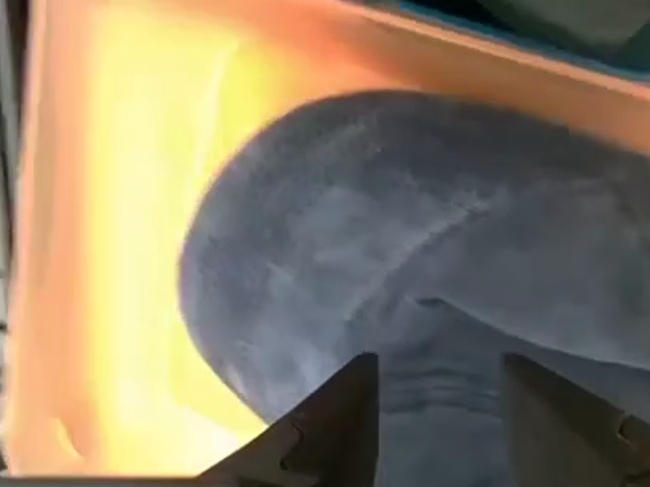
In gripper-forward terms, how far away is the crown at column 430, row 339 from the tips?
1.0 centimetres

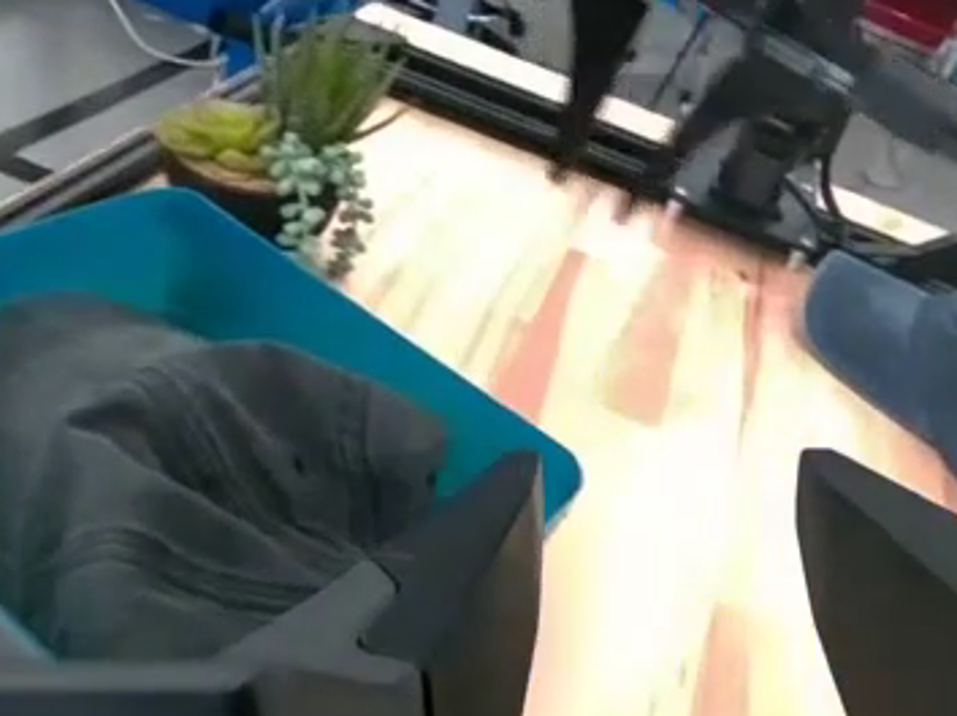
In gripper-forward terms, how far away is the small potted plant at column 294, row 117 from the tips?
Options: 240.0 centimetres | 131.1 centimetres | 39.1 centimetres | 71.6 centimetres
39.1 centimetres

